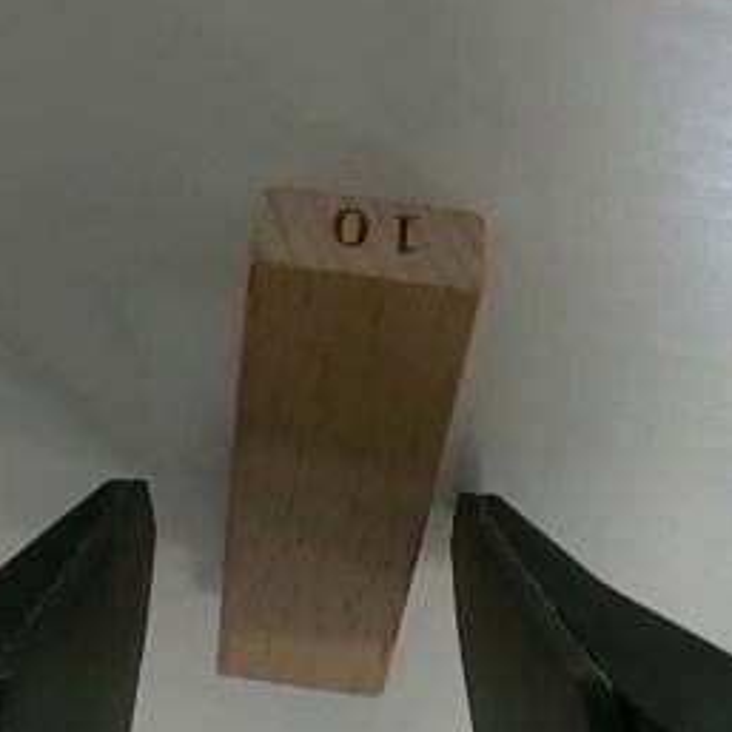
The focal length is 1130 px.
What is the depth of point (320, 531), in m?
0.140
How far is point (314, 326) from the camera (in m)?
0.120
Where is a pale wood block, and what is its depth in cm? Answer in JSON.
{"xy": [366, 289], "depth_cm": 11.6}
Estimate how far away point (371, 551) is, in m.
0.141
